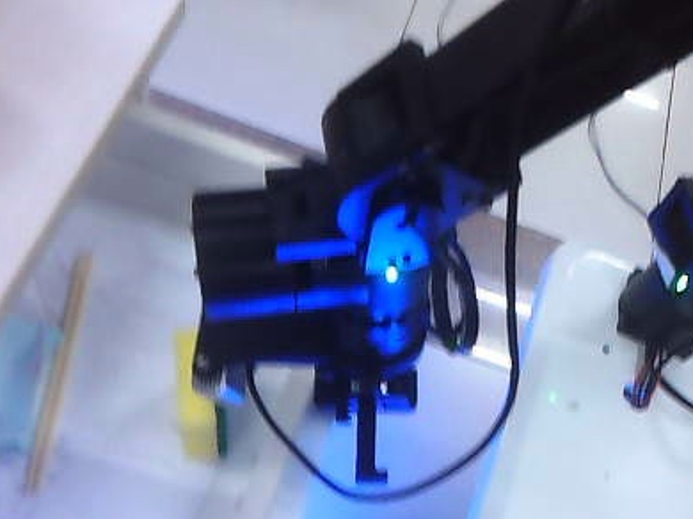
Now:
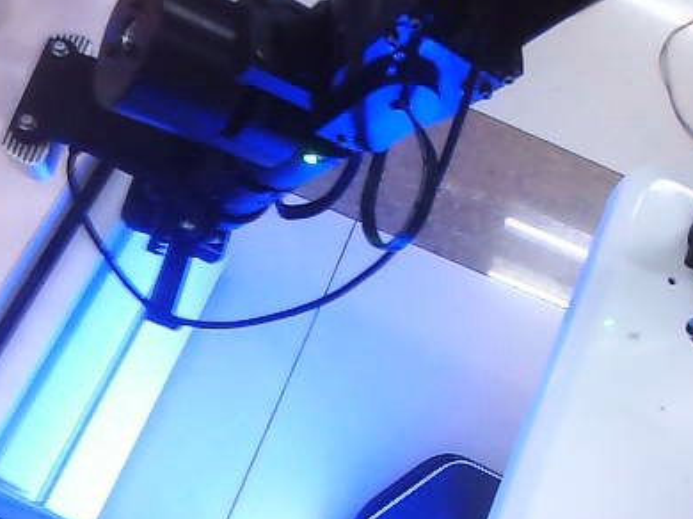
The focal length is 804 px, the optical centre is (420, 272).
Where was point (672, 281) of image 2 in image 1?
[606, 350]
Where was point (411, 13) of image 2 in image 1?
moved
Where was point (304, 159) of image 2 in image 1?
moved
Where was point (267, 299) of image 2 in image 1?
hidden
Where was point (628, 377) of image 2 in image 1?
[571, 448]
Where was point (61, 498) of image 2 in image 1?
out of view
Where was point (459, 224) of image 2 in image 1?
hidden
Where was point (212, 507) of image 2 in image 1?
out of view
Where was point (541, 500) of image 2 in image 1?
out of view
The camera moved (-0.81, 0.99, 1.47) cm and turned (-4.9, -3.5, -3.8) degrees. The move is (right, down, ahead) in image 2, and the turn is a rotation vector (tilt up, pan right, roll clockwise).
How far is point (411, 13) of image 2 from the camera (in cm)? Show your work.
In image 1: it moved, so can't triangulate
Depth by eye ~ 28.8 cm
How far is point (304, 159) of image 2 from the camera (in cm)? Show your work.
In image 1: it moved, so can't triangulate
Depth by eye ~ 35.5 cm
